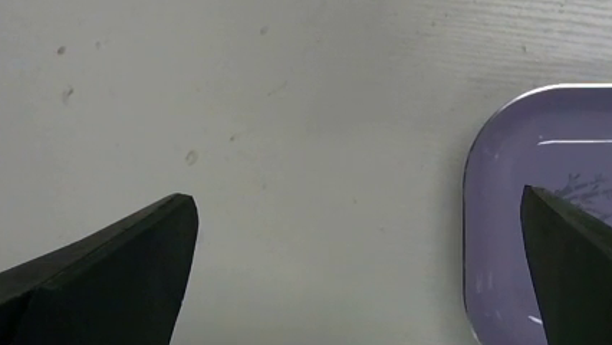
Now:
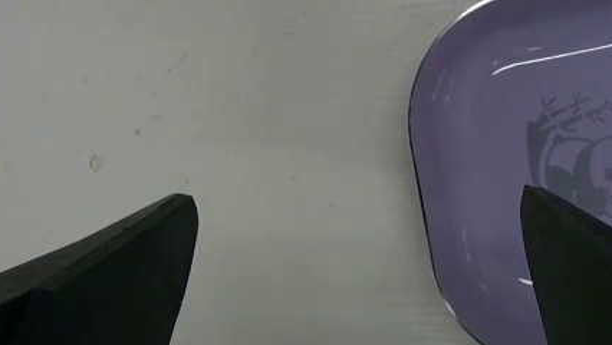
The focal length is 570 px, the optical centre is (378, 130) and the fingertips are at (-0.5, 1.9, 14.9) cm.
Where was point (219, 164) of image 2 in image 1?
[293, 179]
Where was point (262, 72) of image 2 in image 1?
[345, 110]
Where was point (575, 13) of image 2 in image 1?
[608, 110]
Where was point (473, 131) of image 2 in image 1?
[512, 187]
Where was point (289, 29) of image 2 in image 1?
[375, 79]
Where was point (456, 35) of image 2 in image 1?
[513, 109]
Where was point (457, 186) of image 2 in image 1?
[492, 228]
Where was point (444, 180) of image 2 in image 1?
[484, 220]
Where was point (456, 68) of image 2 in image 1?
[508, 134]
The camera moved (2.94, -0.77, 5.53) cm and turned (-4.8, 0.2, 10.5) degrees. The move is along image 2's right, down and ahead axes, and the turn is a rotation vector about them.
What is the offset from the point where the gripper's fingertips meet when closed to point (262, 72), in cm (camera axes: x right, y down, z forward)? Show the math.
In image 1: (345, 110)
Lens distortion: small
With the camera's turn undone = (345, 110) rotated by (4.8, -0.2, -10.5) degrees = (335, 69)
Parallax in x = 335 - 262 = 73 px
Pixels from centre = 335 - 378 = -43 px
Depth = (focal length * move right - pixels from centre * move ahead) / parallax = (570 * 2.94 - (-43) * 5.53) / 73 = (1675.8 - (-237.79)) / 73 = 1913.59 / 73 = 26.2 cm
Right of the camera = (x - centre x) * depth / focal length = (262 - 378) * 26.2 / 570 = -5.3 cm
Down from the camera = (y - centre y) * depth / focal length = (72 - 130) * 26.2 / 570 = -2.7 cm
From the fingertips = (right, down, depth) - fingertips = (-5.3, -2.7, 26.2) - (-0.5, 1.9, 14.9) = (-4.8, -4.6, 11.3) cm
Would closing now pinch that exact spot? no
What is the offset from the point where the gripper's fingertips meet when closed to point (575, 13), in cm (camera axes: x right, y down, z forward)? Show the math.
In image 1: (608, 110)
Lens distortion: small, but there's too little parallax to triangulate reliably
Estimated depth ~ 22.0 cm
Right of the camera = (x - centre x) * depth / focal length = (575 - 378) * 22.0 / 570 = 7.6 cm
Down from the camera = (y - centre y) * depth / focal length = (13 - 130) * 22.0 / 570 = -4.5 cm
From the fingertips = (right, down, depth) - fingertips = (7.6, -4.5, 22.0) - (-0.5, 1.9, 14.9) = (8.1, -6.4, 7.1) cm
Would closing now pinch that exact spot? no
